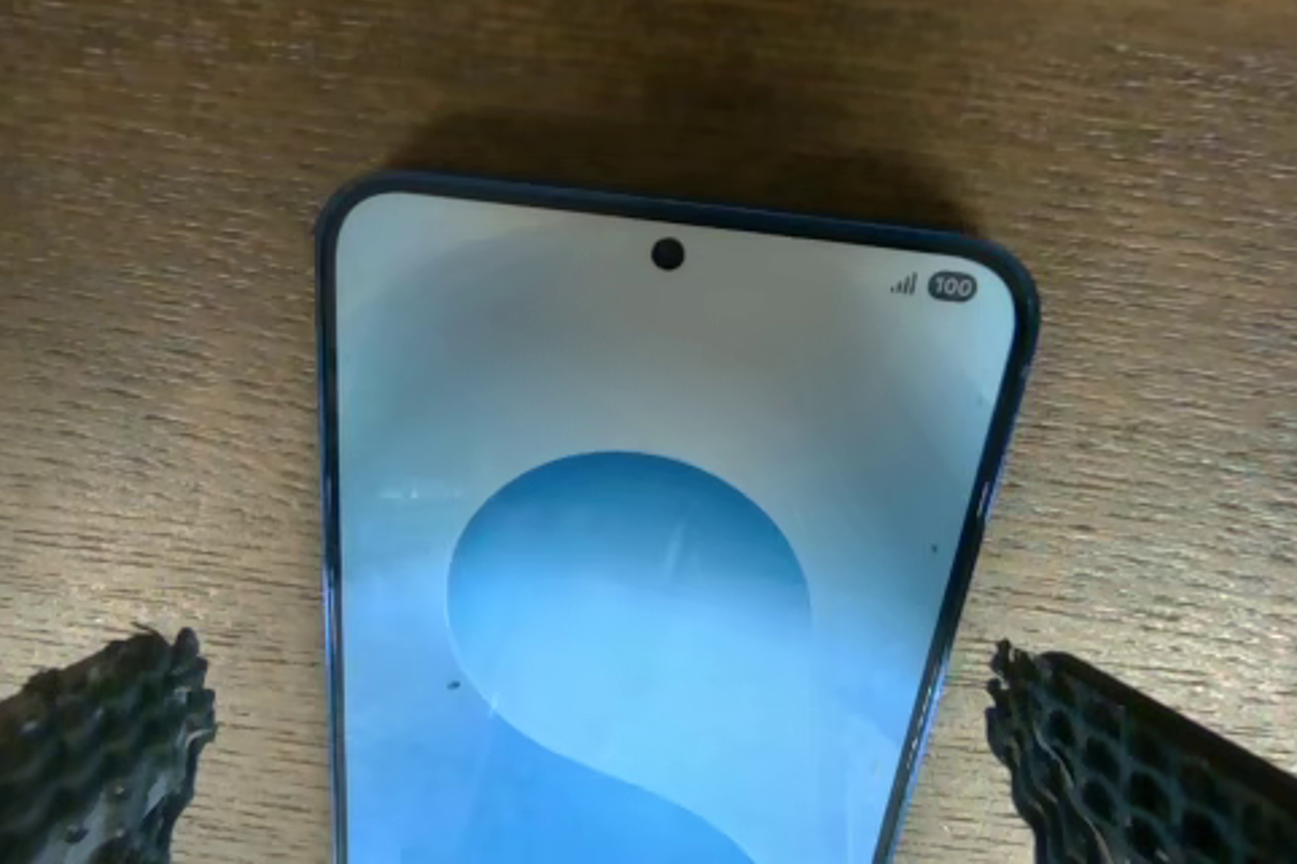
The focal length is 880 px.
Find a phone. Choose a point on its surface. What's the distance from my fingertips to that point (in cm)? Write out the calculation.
Where the fingertips would meet: pixel (608, 690), depth ~ 9.5 cm
Phone: pixel (665, 394), depth ~ 9.6 cm
Forward = object depth - fingertip depth = 9.6 - 9.5 = 0.1 cm
Right of the fingertips ~ 0.6 cm
Down from the fingertips ~ -3.2 cm
Total distance = sqrt(forward**2 + right**2 + down**2) = sqrt(0.1**2 + 0.6**2 + (-3.2)**2) = 3.3 cm
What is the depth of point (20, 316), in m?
0.112
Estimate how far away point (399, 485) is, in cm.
10.3
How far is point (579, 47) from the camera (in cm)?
9.4
